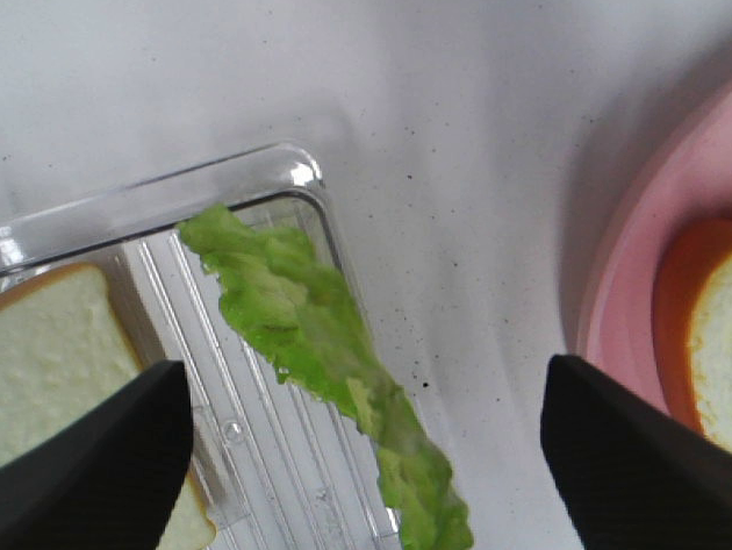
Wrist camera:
Prompt: camera to the point at (x=344, y=218) distance pls
I need it in m. A rough figure will do. Leave out the unit.
Response: 0.19

Prompt: Is the point at (x=428, y=406) nearer the camera than the point at (x=408, y=80), or is it the reverse?
Response: point at (x=408, y=80)

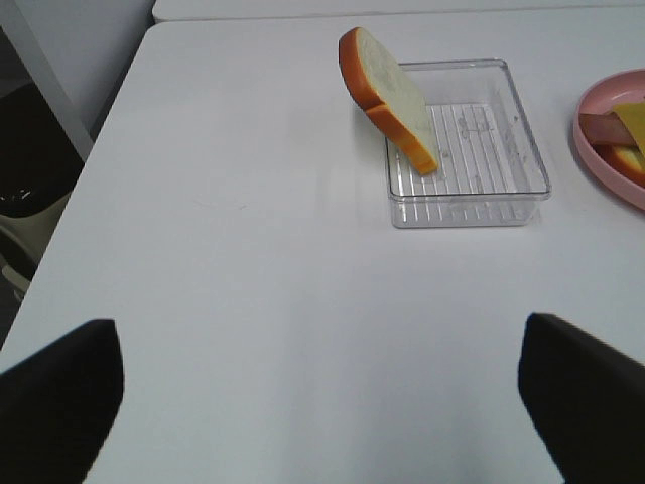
Prompt: camera to the point at (x=576, y=113) distance pls
I need it in m. A rough figure will do. Leave out the unit.
Response: 0.49

Prompt: Is the point at (x=43, y=70) nearer the camera than the point at (x=221, y=394), or is it the reverse?
Response: point at (x=221, y=394)

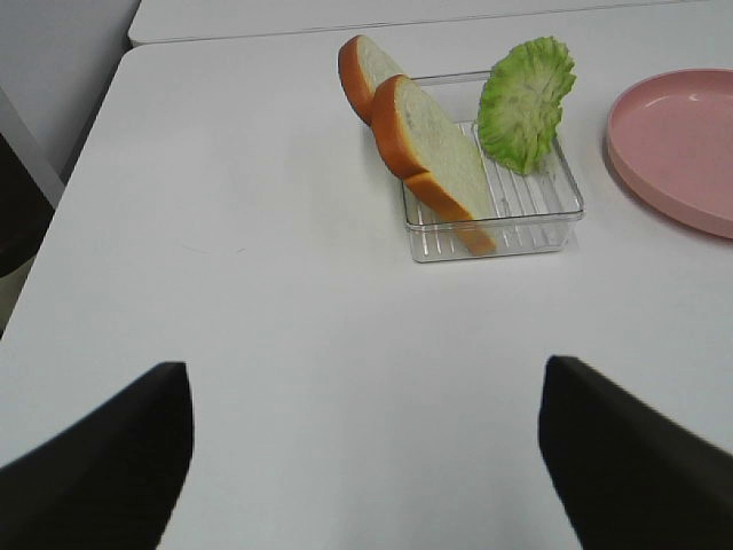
Prompt: camera to the point at (x=599, y=380) distance pls
I need it in m. A rough figure will do. Leave out the unit.
Response: 0.10

Prompt: Is the point at (x=451, y=389) nearer the camera than the point at (x=110, y=248), or is it the reverse?
Response: point at (x=451, y=389)

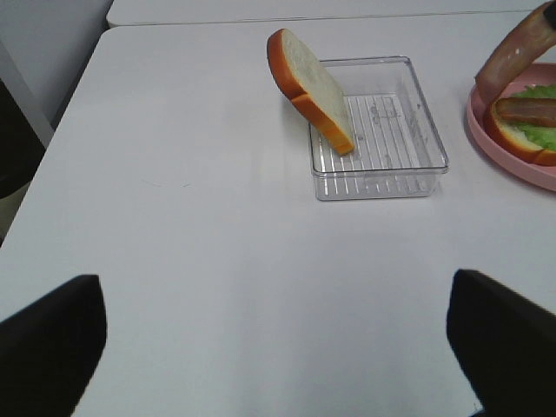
Prompt: camera to the point at (x=538, y=43) distance pls
I need it in m. A rough figure will do. Leave out the unit.
Response: 0.42

Prompt: Is the point at (x=318, y=307) nearer the camera than the point at (x=318, y=100), or is it the reverse?
Response: point at (x=318, y=307)

